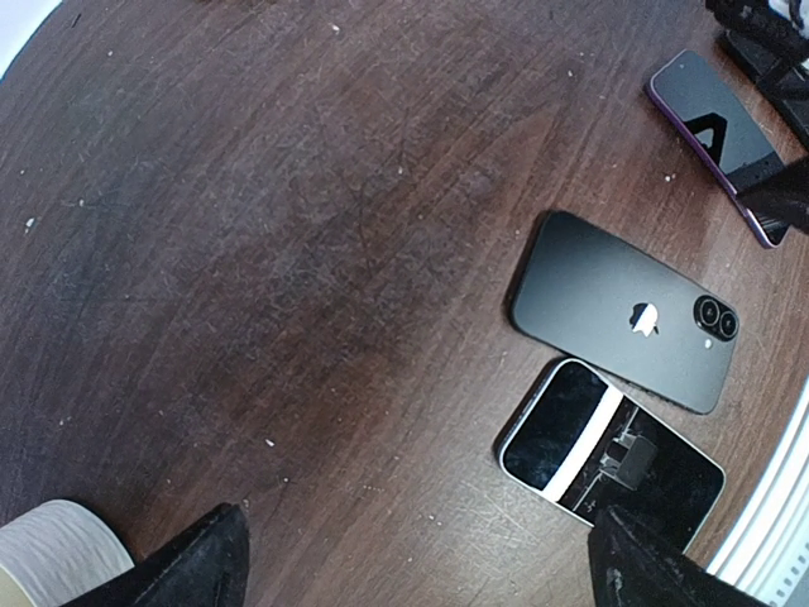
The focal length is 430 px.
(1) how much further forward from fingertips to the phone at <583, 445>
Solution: That'd be 0.100 m.
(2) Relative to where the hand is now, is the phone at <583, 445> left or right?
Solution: For the phone at <583, 445>, it's right.
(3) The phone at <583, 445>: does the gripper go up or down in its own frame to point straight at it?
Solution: Go down.
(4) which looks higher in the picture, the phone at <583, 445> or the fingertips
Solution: In the picture, the phone at <583, 445> appears higher than the fingertips.
